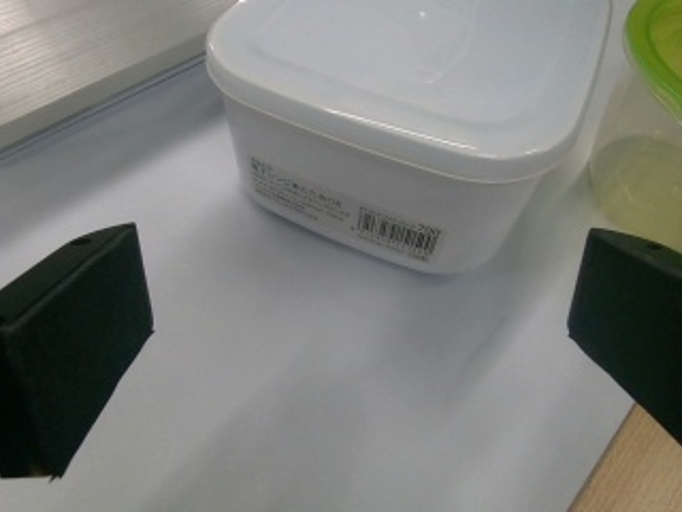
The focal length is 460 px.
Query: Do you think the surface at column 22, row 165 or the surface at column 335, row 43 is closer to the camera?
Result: the surface at column 335, row 43
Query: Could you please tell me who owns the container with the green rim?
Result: Sorry, the photo can't show that.
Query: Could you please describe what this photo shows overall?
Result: A white plastic container with a lid sits on a white surface, with a printed barcode label on its side. Two dark gripper fingers reach in from the left and right edges, and part of a clear container with a green rim is visible at the upper right. Some wood-grain surfaces show at the upper left and lower right corners.
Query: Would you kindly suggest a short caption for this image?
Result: White lidded container between gripper fingers
